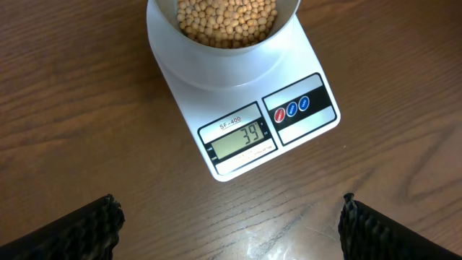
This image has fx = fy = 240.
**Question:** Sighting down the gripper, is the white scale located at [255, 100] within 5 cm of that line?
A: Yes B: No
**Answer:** A

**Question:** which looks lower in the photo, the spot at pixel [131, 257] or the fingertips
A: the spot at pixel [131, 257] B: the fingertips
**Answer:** A

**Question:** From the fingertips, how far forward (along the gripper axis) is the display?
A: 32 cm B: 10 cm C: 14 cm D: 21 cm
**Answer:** C

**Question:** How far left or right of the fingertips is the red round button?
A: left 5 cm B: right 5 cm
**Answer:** B

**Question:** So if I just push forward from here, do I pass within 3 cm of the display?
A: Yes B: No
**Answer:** B

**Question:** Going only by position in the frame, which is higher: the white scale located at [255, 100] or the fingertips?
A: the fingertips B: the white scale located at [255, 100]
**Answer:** B

